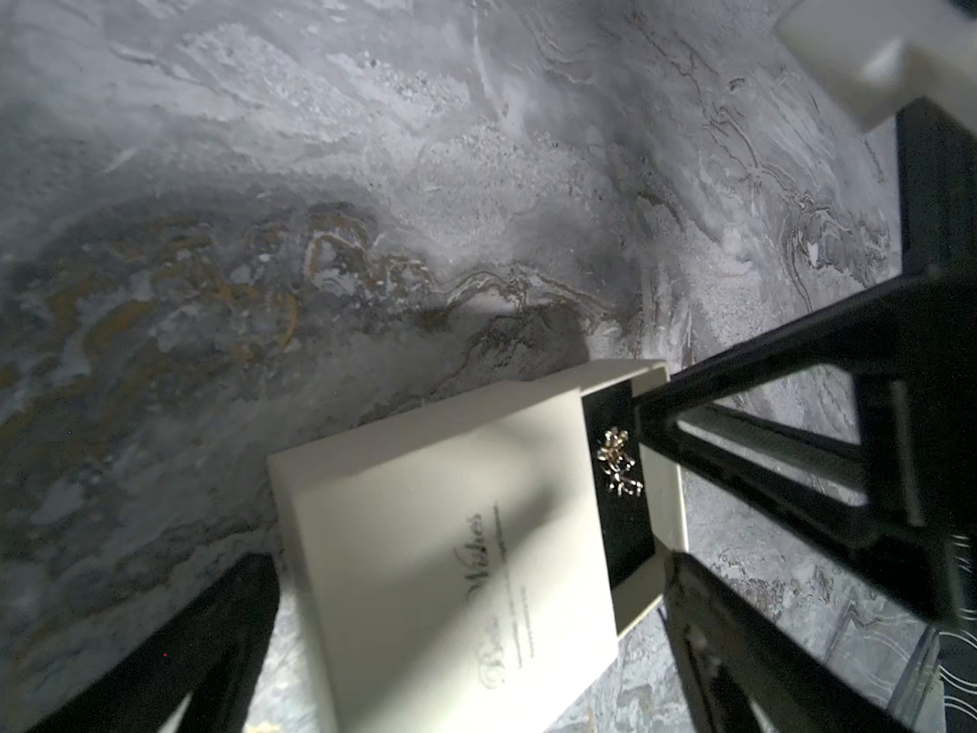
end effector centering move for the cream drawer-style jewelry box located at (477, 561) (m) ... right: 0.001, up: 0.004
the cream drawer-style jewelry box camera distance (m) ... 0.095
